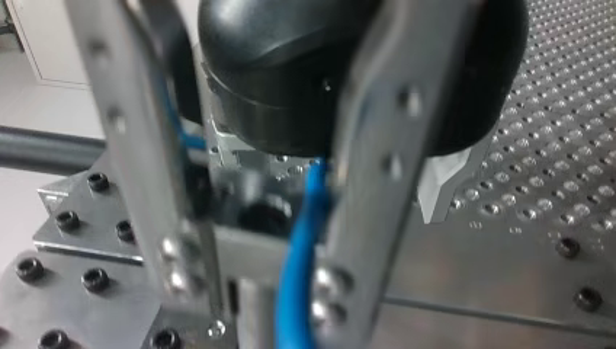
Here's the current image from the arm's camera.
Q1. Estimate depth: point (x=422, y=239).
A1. Somewhere near 22.2 centimetres.

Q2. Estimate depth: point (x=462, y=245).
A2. Somewhere near 22.1 centimetres.

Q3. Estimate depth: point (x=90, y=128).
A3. Somewhere near 144.5 centimetres.

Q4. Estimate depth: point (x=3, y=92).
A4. Somewhere near 158.4 centimetres.

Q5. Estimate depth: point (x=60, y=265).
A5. Somewhere near 19.7 centimetres.

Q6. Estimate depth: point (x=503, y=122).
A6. Somewhere near 30.9 centimetres.

